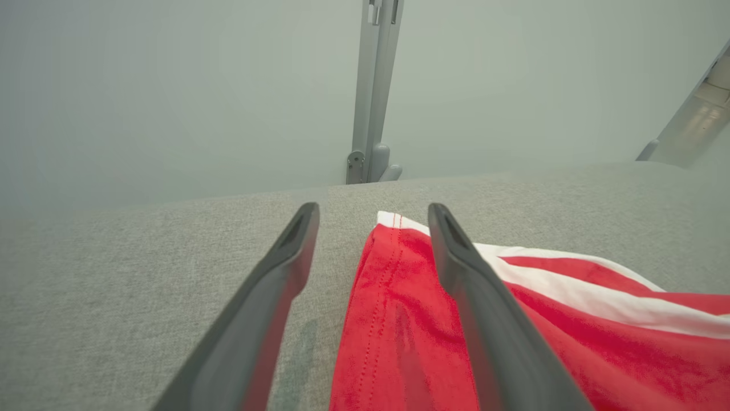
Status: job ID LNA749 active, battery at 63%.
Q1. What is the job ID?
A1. The job ID is LNA749.

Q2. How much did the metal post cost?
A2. I can't tell its cost from the photo.

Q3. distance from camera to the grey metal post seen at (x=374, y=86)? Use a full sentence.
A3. Along the camera's viewing axis, the grey metal post seen at (x=374, y=86) is 20.2 inches out.

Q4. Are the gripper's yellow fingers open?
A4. They're open, but grey, not yellow.

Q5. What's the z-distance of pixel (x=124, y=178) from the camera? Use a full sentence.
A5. Pixel (x=124, y=178) sits 18.4 inches from the camera.

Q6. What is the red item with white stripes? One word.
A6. Cloth

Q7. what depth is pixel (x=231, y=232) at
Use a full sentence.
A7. The camera sees pixel (x=231, y=232) at a depth of 8.0 inches.

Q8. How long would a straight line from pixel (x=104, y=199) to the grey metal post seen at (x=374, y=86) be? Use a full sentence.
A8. In the real scene, pixel (x=104, y=199) and the grey metal post seen at (x=374, y=86) are separated by 20.6 inches, point to point.

